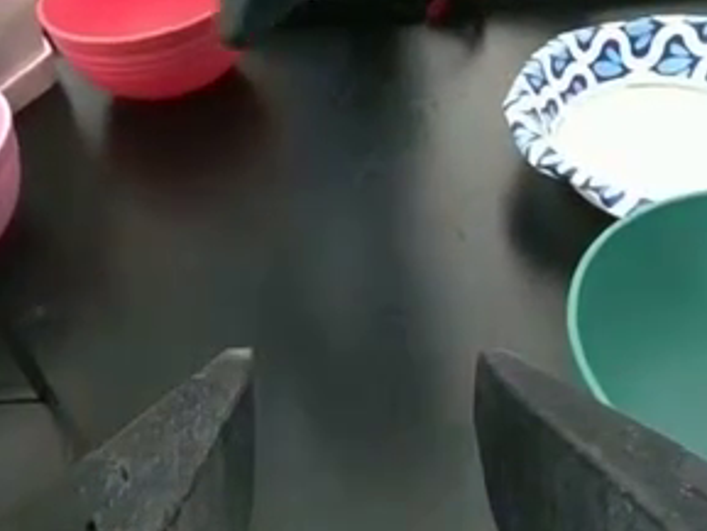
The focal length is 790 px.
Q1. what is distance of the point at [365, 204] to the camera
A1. 18.1 inches

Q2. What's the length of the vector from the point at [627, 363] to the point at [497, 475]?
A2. 10.3 inches

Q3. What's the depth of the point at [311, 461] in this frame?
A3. 13.7 inches

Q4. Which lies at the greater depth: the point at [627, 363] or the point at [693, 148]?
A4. the point at [693, 148]

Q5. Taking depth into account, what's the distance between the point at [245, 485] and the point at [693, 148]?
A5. 17.1 inches

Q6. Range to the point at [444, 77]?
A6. 21.4 inches

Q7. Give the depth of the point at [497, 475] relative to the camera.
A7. 3.8 inches

